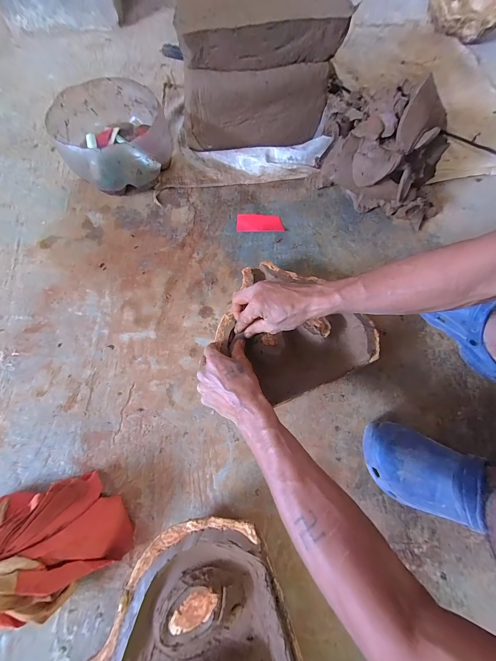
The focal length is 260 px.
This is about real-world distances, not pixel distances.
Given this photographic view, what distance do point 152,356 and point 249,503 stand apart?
31.5cm

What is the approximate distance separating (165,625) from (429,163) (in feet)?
2.998

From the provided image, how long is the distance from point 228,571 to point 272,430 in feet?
0.725

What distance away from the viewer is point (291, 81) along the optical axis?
1.758 ft

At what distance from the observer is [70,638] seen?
37.1 cm

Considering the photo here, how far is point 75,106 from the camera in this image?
0.601 metres

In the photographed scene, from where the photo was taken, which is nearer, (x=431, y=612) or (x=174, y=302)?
(x=431, y=612)

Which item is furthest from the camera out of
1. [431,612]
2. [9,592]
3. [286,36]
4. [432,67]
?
[432,67]

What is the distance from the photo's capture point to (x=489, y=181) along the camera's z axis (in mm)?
650

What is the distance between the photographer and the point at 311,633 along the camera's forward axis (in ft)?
1.232

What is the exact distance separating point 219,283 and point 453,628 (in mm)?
538

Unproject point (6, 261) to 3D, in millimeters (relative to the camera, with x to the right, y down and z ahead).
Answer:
(-531, -153, 568)

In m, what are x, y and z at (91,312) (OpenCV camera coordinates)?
(-0.323, -0.037, 0.535)

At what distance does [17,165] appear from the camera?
663 millimetres

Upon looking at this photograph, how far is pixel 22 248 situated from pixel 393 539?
0.920m

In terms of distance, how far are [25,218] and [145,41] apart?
0.723m

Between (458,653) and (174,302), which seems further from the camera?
(174,302)

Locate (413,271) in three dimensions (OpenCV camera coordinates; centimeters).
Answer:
(21.3, -7.6, 33.2)

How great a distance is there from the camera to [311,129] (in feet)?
2.146

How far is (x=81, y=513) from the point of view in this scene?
383 millimetres

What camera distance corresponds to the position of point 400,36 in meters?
0.836

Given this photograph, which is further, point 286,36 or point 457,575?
point 286,36

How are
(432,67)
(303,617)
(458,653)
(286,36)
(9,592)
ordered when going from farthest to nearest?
1. (432,67)
2. (286,36)
3. (303,617)
4. (9,592)
5. (458,653)
